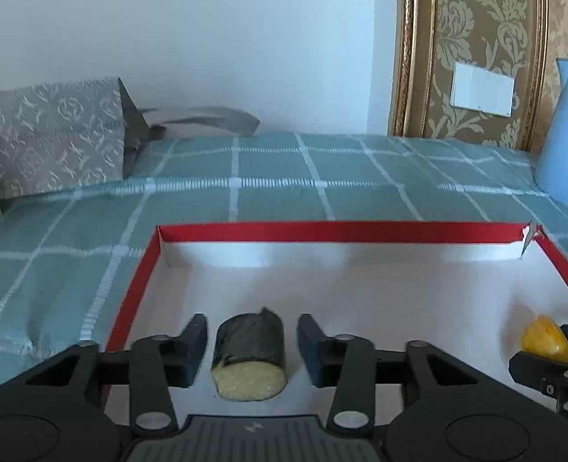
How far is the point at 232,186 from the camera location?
0.345 meters

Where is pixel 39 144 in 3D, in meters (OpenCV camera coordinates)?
(-0.276, -0.103, 0.300)

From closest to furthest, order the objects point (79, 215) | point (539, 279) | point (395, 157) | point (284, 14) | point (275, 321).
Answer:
point (275, 321) → point (539, 279) → point (79, 215) → point (395, 157) → point (284, 14)

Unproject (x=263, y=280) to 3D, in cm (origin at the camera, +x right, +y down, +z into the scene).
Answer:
(-1.4, 3.4, 22.8)

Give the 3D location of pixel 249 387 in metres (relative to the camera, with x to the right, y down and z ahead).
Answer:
(-0.015, 0.072, 0.143)

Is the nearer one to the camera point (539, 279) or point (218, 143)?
point (539, 279)

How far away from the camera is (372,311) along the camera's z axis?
207 mm

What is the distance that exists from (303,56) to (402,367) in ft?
2.029

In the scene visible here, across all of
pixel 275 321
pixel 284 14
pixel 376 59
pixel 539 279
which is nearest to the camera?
pixel 275 321

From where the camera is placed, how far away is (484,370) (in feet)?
0.550

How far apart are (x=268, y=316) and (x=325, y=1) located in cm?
60.7

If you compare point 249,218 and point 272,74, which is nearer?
point 249,218

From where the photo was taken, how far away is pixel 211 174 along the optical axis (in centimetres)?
36.8

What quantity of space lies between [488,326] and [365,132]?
0.560 m

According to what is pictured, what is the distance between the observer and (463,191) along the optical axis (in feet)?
1.220

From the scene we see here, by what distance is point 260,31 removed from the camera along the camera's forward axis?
0.546 meters

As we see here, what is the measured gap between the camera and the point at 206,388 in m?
0.157

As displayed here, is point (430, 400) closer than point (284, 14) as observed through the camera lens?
Yes

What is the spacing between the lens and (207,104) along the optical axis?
1.993 ft

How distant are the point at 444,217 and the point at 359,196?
0.092 metres

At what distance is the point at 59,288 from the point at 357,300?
216 millimetres

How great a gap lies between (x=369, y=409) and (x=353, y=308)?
0.149m

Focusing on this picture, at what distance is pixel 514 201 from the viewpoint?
366 mm
